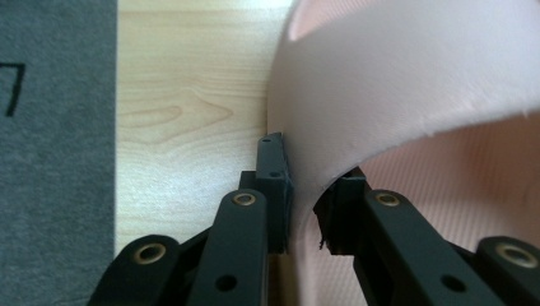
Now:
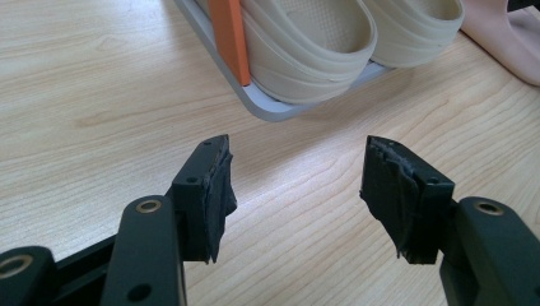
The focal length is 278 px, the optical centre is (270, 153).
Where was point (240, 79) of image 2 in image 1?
out of view
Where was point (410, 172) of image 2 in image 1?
on the gripper
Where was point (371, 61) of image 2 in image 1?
out of view
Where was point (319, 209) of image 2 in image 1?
out of view
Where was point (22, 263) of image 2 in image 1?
on the gripper
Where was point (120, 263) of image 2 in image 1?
on the gripper
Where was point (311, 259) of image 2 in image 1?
out of view
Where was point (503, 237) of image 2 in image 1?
on the gripper
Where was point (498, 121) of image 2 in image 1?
out of view
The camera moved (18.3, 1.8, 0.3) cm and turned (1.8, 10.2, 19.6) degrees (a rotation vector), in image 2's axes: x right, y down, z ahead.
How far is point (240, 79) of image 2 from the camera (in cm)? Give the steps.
Same point in image 1: out of view, so can't triangulate
Depth: about 19.8 cm
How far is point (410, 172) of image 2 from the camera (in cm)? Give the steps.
Same point in image 1: it moves with the camera, so can't triangulate
Depth: about 7.8 cm
